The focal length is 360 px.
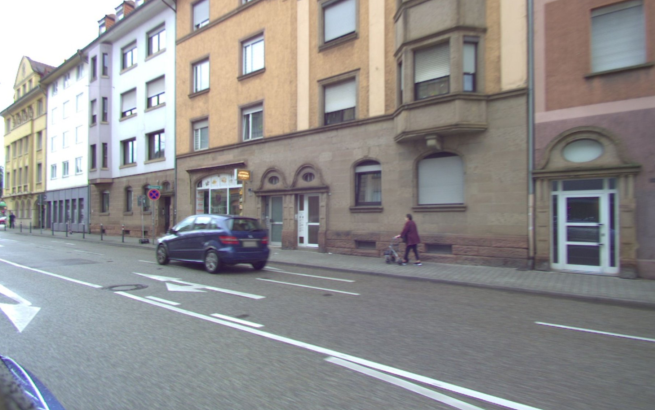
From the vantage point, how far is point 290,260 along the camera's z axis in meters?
9.37

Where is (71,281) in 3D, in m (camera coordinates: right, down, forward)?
(-5.74, 1.67, 7.91)

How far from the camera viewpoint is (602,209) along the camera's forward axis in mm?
9538

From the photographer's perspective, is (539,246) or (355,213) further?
(355,213)

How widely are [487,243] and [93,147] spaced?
28100 millimetres

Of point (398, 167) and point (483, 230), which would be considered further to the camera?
point (398, 167)

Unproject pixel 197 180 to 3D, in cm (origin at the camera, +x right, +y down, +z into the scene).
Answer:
(-721, -128, 1980)

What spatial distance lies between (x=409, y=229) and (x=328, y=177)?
4.39 m

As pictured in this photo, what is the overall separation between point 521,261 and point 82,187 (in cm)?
3187

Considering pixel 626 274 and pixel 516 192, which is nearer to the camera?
pixel 626 274

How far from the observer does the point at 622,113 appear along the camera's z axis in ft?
29.6

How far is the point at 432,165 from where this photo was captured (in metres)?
12.1

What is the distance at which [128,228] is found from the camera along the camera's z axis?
24052 millimetres

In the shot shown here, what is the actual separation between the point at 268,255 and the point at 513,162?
7.38 m

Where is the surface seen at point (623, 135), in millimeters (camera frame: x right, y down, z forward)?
(7227, -1638, 8982)

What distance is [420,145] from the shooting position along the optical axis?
12.1 metres

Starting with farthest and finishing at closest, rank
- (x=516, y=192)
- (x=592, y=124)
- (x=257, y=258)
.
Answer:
(x=516, y=192), (x=592, y=124), (x=257, y=258)

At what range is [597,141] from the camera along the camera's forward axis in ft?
31.2

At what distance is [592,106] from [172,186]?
19.8 meters

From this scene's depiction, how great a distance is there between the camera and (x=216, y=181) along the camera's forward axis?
18887 millimetres

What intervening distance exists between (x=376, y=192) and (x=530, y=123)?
5608 millimetres

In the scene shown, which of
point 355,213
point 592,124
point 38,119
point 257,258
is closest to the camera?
point 257,258

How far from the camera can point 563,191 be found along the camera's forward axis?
9926mm
